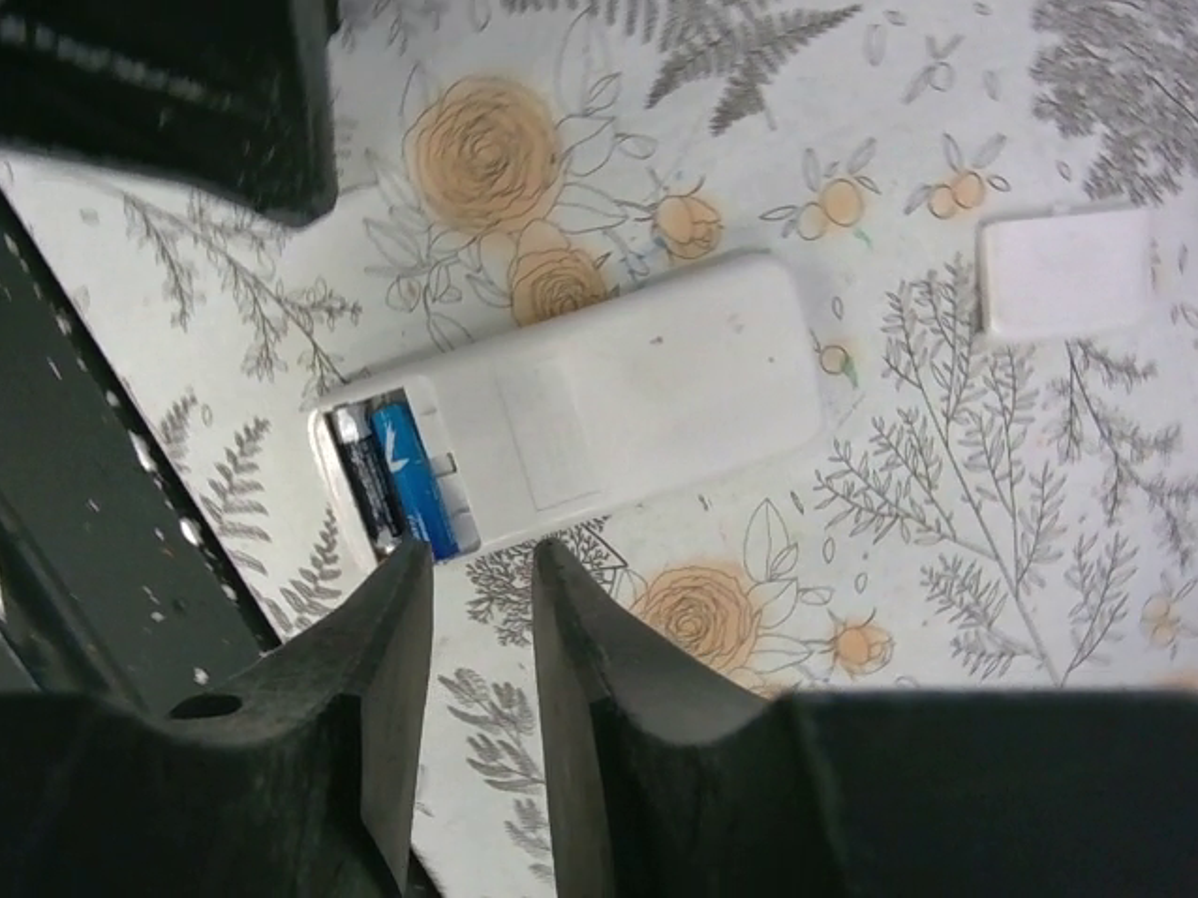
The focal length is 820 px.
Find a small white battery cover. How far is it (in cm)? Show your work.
Location: (1065, 263)
Opposite edges: (1062, 214), (1071, 336)
Size in the image = sqrt((1071 - 1062)^2 + (336 - 214)^2) = 122 px
Actual size ≈ 3.4 cm
Distance = focal length * actual size / size in the image = 820 * 3.4 / 122 = 22.9 cm
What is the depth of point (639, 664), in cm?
8.7
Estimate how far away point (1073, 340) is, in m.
0.234
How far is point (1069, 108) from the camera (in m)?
0.222
